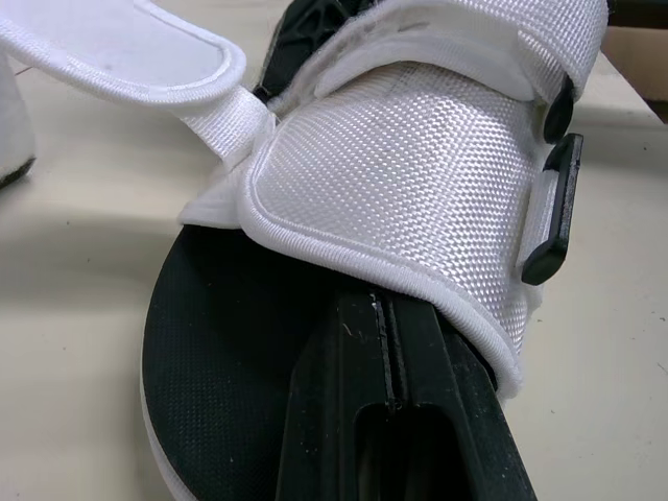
Give an estimate of the distance between the surface at 630,482 and the surface at 67,170. I need it in mm. Reply in plain English.
The surface at 630,482 and the surface at 67,170 sit about 219 millimetres from each other.
need distance the surface at 65,153 to the surface at 24,149
I need it in mm. Reply in plain English.
The real-world distance between the surface at 65,153 and the surface at 24,149 is approximately 18 millimetres.
What's the depth to the surface at 24,149 (mm)? Reply in plain English.
From the look of it, the surface at 24,149 is 182 millimetres from the camera.
Which is nearest the camera out of the surface at 630,482 and the surface at 65,153? Reply in plain English.
When the surface at 630,482 and the surface at 65,153 are compared by distance to the camera, the closer is the surface at 630,482.
